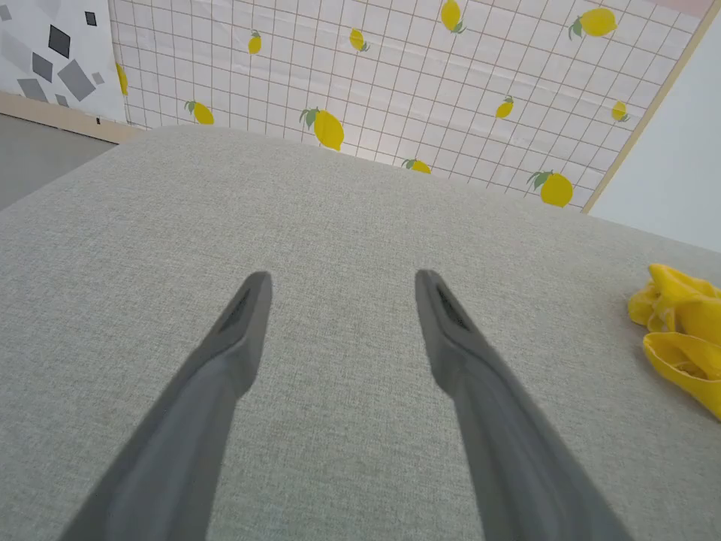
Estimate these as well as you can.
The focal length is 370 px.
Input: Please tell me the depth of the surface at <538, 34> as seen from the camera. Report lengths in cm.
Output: Its depth is about 74.6 centimeters.
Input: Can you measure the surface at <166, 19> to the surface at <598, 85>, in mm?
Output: Estimated: 980 millimeters.
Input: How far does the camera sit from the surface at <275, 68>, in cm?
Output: Somewhere near 83.7 centimeters.
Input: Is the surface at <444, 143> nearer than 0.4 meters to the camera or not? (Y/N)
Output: N
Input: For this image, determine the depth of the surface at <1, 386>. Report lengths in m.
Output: Approximately 0.155 meters.
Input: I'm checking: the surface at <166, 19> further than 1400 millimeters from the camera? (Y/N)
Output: N
